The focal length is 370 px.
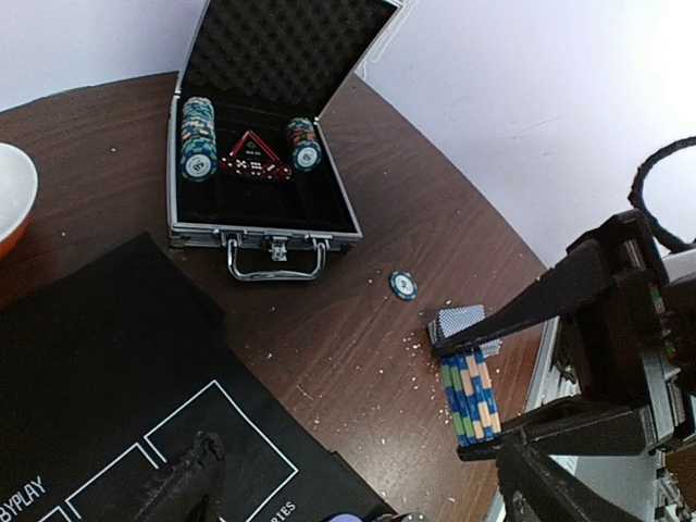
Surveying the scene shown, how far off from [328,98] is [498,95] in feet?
1.422

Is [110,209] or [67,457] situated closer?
[67,457]

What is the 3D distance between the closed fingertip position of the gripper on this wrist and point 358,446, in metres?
0.231

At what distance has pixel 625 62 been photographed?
0.500 meters

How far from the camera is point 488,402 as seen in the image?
0.122 meters

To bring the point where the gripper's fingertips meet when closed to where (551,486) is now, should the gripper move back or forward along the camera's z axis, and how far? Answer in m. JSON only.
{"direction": "back", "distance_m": 0.031}

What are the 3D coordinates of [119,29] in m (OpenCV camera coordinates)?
(-0.299, -0.301, 0.320)

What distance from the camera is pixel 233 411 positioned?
0.822 feet

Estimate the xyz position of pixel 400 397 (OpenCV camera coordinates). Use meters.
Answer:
(0.042, 0.127, 0.354)

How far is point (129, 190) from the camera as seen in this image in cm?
31.1

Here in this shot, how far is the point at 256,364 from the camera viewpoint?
0.295 metres

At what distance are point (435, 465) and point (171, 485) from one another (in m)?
0.324

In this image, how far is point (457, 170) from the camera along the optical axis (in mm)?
747

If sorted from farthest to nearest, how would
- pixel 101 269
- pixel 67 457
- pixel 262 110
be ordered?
pixel 262 110 → pixel 101 269 → pixel 67 457

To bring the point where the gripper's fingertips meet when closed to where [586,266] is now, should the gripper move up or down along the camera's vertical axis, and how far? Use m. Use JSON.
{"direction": "up", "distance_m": 0.054}

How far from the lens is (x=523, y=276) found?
2.126 feet

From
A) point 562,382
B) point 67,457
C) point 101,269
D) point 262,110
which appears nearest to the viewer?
point 67,457

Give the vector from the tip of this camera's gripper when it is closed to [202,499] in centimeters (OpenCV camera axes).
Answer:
(-4.3, 0.9, -1.5)

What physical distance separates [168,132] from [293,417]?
349 millimetres

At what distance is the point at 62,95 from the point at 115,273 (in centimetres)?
28.8

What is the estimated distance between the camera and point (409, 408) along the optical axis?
0.352 m

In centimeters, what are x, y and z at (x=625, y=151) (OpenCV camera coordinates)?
(54.0, -24.2, 57.8)

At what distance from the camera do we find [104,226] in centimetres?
27.8

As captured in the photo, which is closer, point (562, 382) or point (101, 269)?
point (101, 269)

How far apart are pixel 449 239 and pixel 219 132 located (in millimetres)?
374

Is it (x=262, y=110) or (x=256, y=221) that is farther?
(x=262, y=110)

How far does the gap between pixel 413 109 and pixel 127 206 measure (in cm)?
69.5
